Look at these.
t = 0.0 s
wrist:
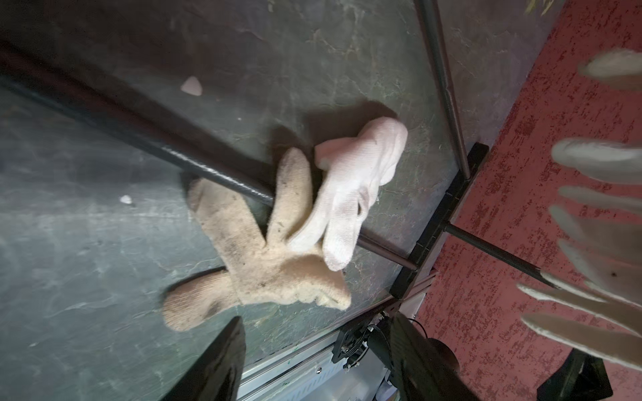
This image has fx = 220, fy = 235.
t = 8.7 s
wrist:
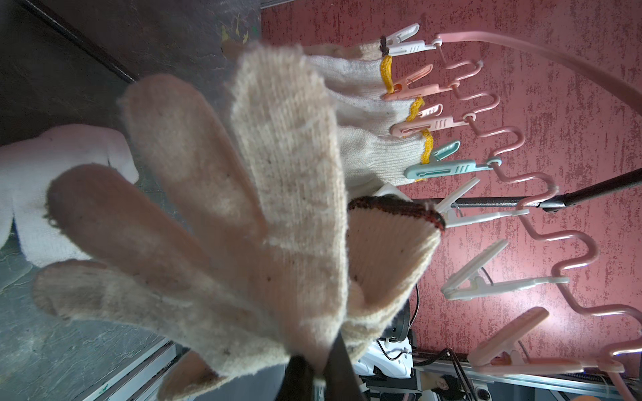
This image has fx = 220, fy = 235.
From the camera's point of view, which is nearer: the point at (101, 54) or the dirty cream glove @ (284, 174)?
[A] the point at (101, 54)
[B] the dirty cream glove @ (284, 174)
B
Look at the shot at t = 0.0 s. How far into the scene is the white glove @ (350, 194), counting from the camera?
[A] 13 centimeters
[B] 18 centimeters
B
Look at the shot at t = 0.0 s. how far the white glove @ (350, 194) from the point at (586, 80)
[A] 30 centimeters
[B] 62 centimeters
B
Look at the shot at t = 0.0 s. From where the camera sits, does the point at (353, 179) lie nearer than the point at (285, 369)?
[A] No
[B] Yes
B
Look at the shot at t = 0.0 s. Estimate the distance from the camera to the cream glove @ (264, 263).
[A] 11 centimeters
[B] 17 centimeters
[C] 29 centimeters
B
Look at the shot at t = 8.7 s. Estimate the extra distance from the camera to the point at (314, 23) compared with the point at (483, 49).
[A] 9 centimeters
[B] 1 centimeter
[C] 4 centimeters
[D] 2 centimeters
A
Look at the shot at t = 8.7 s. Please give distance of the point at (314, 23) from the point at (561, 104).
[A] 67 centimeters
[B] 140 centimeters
A
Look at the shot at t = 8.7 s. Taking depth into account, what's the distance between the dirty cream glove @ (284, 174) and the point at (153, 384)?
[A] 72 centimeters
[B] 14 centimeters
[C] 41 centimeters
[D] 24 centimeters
C
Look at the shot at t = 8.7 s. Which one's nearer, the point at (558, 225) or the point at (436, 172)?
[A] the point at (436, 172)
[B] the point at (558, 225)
A
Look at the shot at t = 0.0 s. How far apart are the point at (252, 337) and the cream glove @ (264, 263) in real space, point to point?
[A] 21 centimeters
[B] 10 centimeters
B
